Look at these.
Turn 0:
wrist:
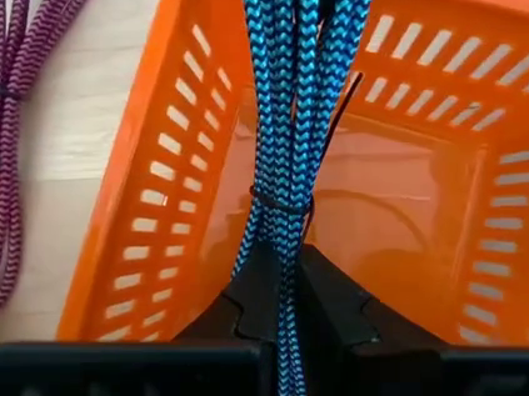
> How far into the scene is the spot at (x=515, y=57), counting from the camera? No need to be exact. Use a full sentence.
The range from the camera to the spot at (x=515, y=57) is 4 in.
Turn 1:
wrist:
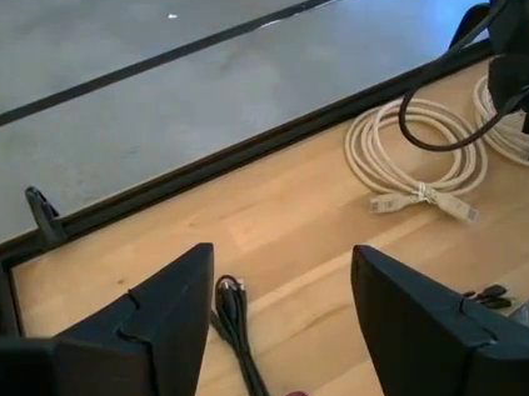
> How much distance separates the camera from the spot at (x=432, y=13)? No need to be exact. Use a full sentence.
The z-distance from the camera to the spot at (x=432, y=13) is 79 in.
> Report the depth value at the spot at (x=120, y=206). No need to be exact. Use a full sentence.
The range from the camera to the spot at (x=120, y=206) is 17 in.
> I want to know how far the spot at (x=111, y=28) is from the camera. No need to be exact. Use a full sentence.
The spot at (x=111, y=28) appears at a camera distance of 77 in.
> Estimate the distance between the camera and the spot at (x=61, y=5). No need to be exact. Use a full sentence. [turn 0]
The image puts the spot at (x=61, y=5) at a depth of 6 in.
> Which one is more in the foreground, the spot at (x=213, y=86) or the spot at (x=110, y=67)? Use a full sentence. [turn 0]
Of the spot at (x=110, y=67) and the spot at (x=213, y=86), the one nearer the lens is the spot at (x=213, y=86).
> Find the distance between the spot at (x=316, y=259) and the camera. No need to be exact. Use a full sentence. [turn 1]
Seen from the camera, the spot at (x=316, y=259) lies at a depth of 16 in.
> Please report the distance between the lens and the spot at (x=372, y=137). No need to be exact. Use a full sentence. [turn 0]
The camera sees the spot at (x=372, y=137) at a depth of 6 in.
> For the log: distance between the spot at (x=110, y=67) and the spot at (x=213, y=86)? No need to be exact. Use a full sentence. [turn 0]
In the real scene, the spot at (x=110, y=67) and the spot at (x=213, y=86) are separated by 2 in, point to point.
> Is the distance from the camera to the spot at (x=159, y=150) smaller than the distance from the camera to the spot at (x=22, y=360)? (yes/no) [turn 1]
no
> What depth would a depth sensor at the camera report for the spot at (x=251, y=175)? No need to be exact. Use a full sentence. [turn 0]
The depth of the spot at (x=251, y=175) is 5 in.
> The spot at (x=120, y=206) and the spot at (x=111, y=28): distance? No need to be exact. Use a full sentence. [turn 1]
The 3D distance between the spot at (x=120, y=206) and the spot at (x=111, y=28) comes to 73 in.
